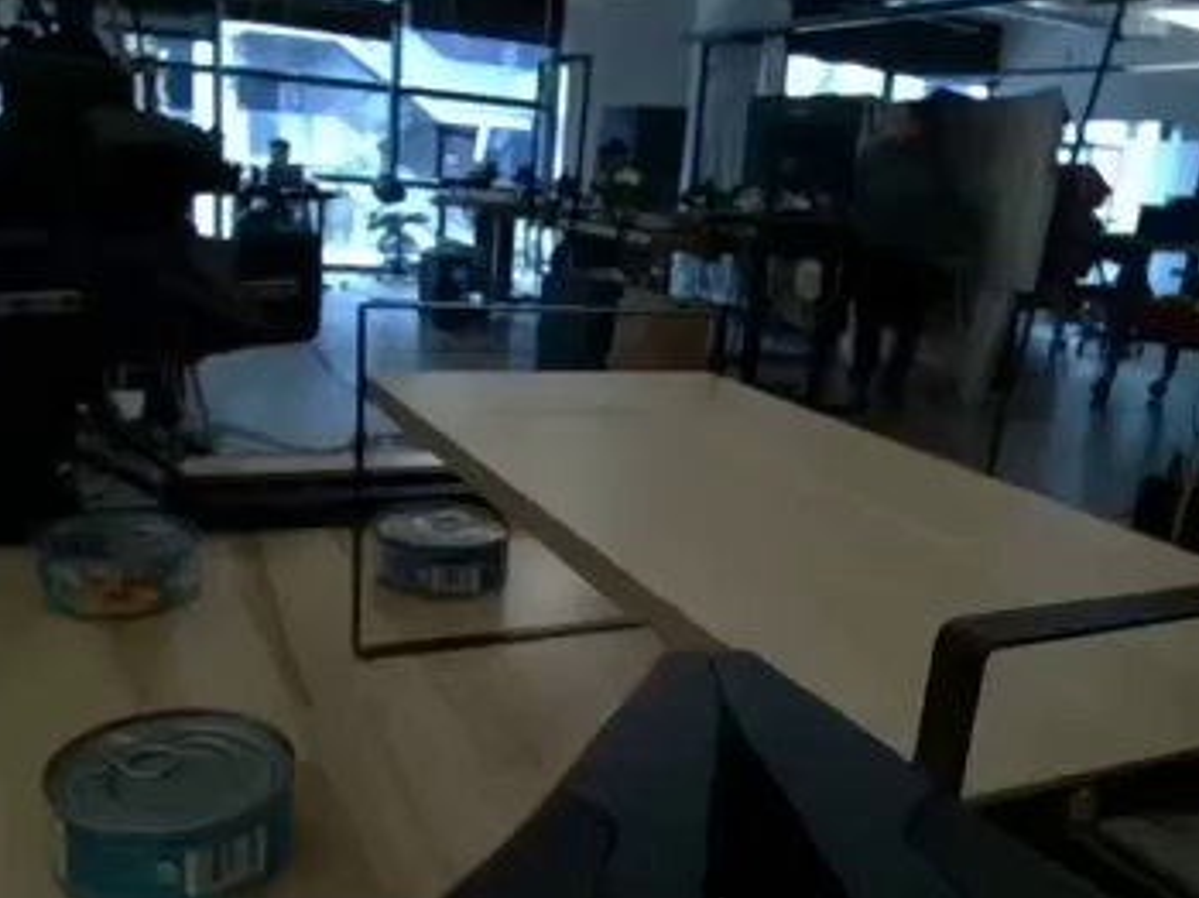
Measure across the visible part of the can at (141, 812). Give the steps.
Actual size ≈ 7.6 cm
Edge pixels: (53, 812), (289, 812)
Apparent size = 289 − 53 = 236 px
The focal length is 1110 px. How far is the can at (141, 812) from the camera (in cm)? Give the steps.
Depth = focal length × actual size / apparent size = 1110 × 7.6 / 236 = 35.7 cm
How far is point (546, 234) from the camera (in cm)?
401.1
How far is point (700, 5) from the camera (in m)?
4.077
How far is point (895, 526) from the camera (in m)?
0.358
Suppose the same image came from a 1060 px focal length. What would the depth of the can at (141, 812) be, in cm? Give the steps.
Depth = focal length × actual size / apparent size = 1060 × 7.6 / 236 = 34.1 cm
